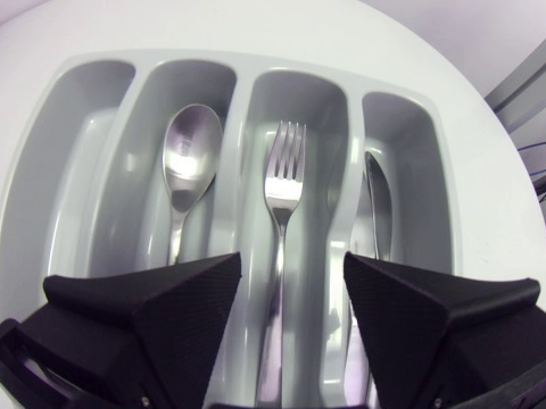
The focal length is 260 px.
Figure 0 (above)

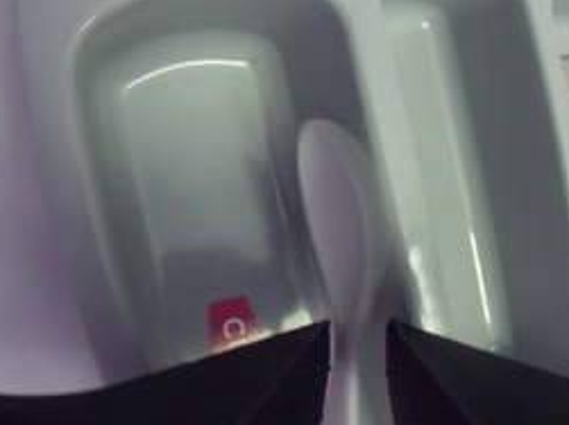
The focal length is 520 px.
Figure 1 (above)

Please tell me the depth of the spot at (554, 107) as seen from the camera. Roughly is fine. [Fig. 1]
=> The depth is 0.11 metres.
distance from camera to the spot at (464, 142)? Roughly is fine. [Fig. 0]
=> The camera is 0.22 metres from the spot at (464, 142).
